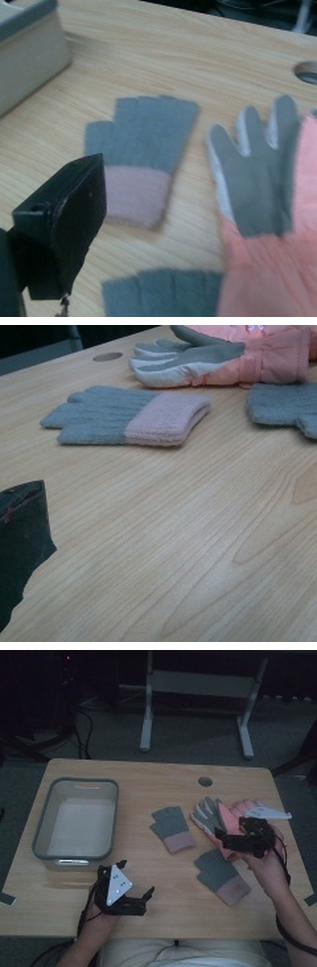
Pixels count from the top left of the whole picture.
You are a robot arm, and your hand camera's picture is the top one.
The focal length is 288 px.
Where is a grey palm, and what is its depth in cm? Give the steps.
Location: (259, 172)
Endpoints: (212, 170), (293, 164)
Size in the image = √((293 − 212)² + (170 − 164)²) = 81 px
Actual size ≈ 6.3 cm
Depth = focal length × actual size ÷ size in the image = 288 × 6.3 ÷ 81 = 22.4 cm
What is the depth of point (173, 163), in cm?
26.2
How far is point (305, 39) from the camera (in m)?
0.401
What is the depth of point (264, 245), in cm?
18.1
